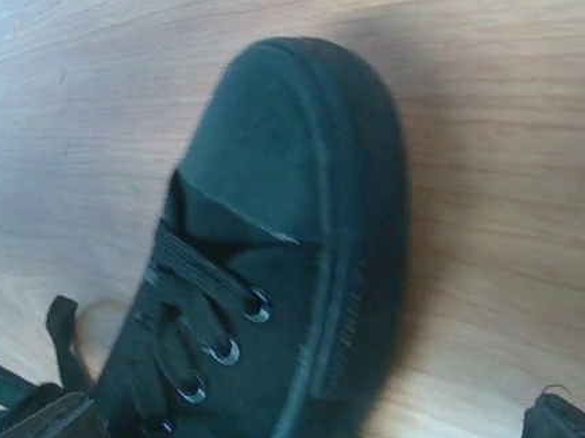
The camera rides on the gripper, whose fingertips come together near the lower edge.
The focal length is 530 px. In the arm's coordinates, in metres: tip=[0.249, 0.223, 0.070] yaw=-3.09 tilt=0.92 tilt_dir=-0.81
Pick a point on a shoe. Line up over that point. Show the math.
Shoe: at (243, 376)
Going straight down, the gripper lands at: (461, 398)
Gap right in the picture ≈ -0.045 m
Gap up in the picture ≈ 0.005 m
Picture right, in the arm's axes = (cos(yaw), sin(yaw)) = (cos(-3.09), sin(-3.09)) = (-0.999, -0.052)
Picture up, in the arm's axes = (-sin(yaw), cos(yaw)) = (0.052, -0.999)
Move = gap right * picture right + gap up * picture up = -0.045 * (-0.999, -0.052) + 0.005 * (0.052, -0.999) = (0.045, -0.003) m
New position = tip + move = (0.249, 0.223) + (0.045, -0.003) = (0.294, 0.220) m
Distance to move = sqrt(0.045^2 + (-0.003)^2) = 0.045 m
Lined up to begin with (within 0.02 m)? 0.045 >= 0.02, so no
